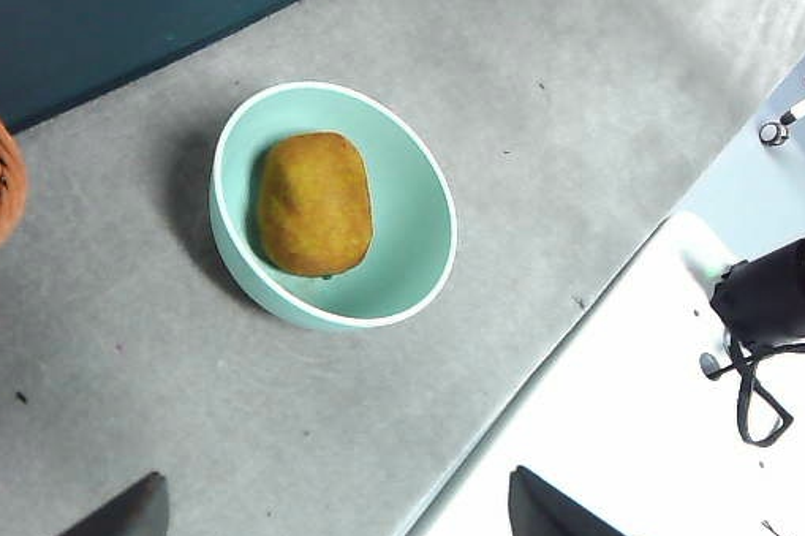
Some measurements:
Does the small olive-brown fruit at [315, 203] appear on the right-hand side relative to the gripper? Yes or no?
No

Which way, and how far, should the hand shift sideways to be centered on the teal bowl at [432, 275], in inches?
Right: 1.7 inches

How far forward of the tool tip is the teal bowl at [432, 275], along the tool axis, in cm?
21.8 centimeters

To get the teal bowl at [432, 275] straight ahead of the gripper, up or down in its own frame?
Down

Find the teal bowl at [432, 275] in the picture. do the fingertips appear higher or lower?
Lower

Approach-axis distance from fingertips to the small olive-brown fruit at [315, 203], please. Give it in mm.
217 millimeters

